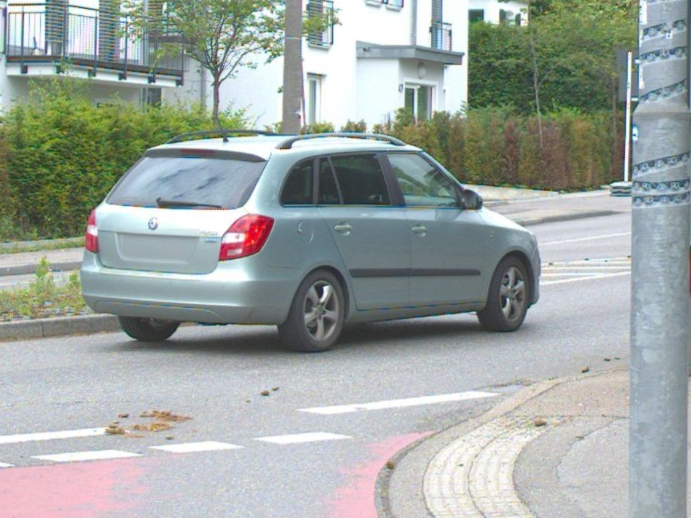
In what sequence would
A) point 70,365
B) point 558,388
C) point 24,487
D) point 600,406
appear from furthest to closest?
point 70,365 > point 558,388 > point 600,406 > point 24,487

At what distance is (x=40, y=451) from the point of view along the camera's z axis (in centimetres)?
1304

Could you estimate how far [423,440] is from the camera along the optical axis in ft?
45.9

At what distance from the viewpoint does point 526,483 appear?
12.2 meters

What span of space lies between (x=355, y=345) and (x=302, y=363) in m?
1.36

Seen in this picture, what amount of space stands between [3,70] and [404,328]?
1146 inches

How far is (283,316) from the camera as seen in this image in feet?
59.9

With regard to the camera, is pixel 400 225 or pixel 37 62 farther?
pixel 37 62

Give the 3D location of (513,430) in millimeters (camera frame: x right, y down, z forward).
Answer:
(870, 888, 14304)

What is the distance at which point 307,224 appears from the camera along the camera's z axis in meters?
18.5

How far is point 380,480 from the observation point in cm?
1244

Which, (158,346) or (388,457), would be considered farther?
(158,346)

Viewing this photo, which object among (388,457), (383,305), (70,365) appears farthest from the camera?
(383,305)

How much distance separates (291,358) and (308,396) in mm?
2509

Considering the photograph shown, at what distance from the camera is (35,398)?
15.5 meters

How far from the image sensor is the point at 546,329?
21.2 meters

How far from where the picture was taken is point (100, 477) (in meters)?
12.2

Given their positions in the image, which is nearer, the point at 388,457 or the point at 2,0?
the point at 388,457

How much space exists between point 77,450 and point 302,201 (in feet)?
18.5

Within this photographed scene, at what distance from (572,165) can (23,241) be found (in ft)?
77.6

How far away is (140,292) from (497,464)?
566cm

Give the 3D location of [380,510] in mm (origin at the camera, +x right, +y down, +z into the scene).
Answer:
(141, 1035, 11429)

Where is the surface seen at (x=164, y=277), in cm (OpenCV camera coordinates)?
(-119, 12, 1815)
